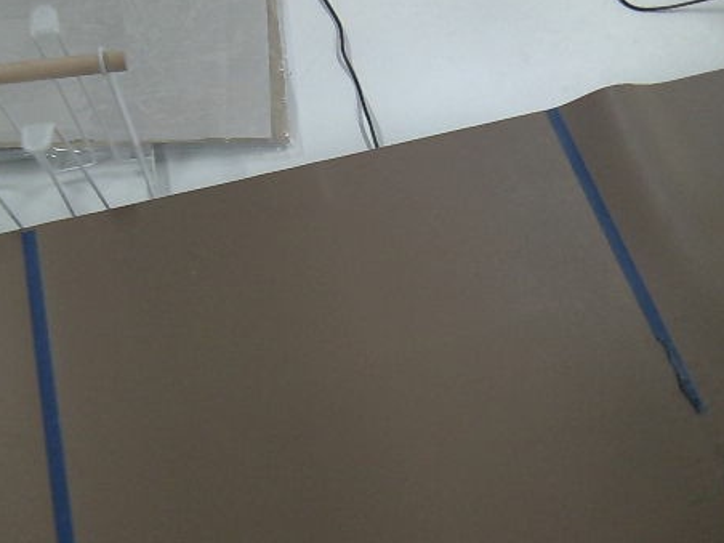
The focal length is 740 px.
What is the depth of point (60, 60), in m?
0.50
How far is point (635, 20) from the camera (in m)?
0.77
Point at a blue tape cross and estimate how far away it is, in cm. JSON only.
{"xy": [601, 212], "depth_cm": 55.1}
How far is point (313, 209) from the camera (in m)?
0.54
